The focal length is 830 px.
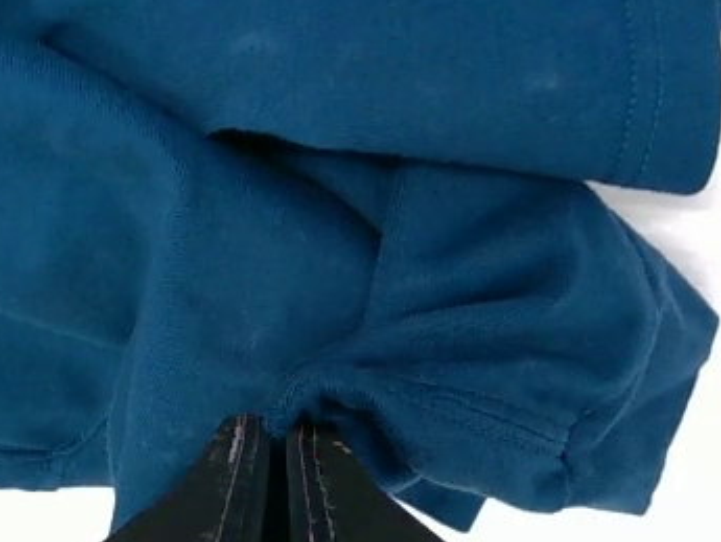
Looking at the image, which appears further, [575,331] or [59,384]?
[59,384]

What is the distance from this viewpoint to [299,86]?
147 millimetres

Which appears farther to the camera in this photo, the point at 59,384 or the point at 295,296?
the point at 59,384

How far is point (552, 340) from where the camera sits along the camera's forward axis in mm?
154

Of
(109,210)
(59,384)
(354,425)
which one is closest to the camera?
(354,425)

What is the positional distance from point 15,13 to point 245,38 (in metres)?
0.049

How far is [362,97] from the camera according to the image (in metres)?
0.148

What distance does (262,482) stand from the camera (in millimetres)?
112

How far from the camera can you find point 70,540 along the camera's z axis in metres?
0.261

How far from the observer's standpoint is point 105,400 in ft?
0.706

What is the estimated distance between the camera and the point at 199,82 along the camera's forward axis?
15.0 cm

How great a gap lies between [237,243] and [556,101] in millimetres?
64

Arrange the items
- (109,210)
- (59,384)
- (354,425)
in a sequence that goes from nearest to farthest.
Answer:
(354,425) < (109,210) < (59,384)

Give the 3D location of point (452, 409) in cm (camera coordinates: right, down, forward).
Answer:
(1.6, 2.4, 14.5)

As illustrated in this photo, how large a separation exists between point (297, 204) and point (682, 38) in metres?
0.079

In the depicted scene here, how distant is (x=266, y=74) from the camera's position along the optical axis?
0.147 m

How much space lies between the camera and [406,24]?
150 mm

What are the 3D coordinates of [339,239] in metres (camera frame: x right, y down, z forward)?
(-0.004, -0.006, 0.159)

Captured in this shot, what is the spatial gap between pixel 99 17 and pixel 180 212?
40 mm

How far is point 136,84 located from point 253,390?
6.1 cm

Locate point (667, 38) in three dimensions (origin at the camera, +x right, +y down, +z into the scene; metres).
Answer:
(0.057, -0.043, 0.163)

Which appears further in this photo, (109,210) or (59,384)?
(59,384)

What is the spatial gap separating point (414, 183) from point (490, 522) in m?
0.132
